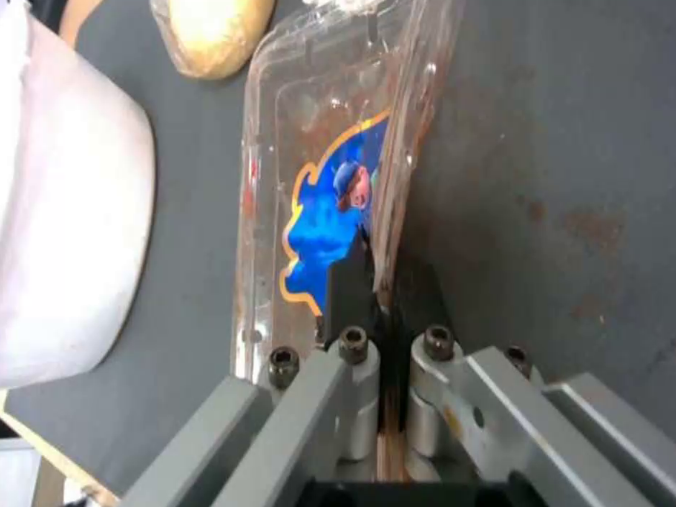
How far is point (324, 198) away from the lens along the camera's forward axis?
154mm

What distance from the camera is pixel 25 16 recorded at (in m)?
0.221

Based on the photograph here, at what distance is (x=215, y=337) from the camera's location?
0.197 m

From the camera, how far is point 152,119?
0.283 m

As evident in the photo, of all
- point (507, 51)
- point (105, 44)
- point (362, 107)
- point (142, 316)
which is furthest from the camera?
point (105, 44)

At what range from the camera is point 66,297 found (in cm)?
21.9

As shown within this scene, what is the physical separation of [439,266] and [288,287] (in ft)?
0.225

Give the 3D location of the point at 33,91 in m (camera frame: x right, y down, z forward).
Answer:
(-0.176, -0.070, 0.204)

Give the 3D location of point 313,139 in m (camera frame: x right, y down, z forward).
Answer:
(-0.012, -0.041, 0.170)

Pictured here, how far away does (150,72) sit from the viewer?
0.987ft

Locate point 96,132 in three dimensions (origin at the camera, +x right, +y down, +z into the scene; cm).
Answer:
(-16.3, -6.1, 23.7)

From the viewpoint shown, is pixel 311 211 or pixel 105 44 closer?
pixel 311 211

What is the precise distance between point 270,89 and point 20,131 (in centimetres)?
13.9

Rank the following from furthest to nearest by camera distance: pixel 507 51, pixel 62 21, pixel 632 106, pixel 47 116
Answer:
pixel 62 21, pixel 47 116, pixel 507 51, pixel 632 106

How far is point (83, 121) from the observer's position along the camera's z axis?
0.751 feet

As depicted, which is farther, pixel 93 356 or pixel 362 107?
pixel 93 356

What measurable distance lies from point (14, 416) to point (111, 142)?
283 millimetres

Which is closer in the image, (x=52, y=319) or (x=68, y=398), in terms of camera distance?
(x=52, y=319)

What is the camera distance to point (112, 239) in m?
0.236

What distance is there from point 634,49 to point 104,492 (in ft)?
1.100

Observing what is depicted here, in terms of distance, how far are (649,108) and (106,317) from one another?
0.977 feet

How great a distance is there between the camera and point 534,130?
0.115 metres

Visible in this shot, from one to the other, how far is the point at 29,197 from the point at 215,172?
0.099 metres
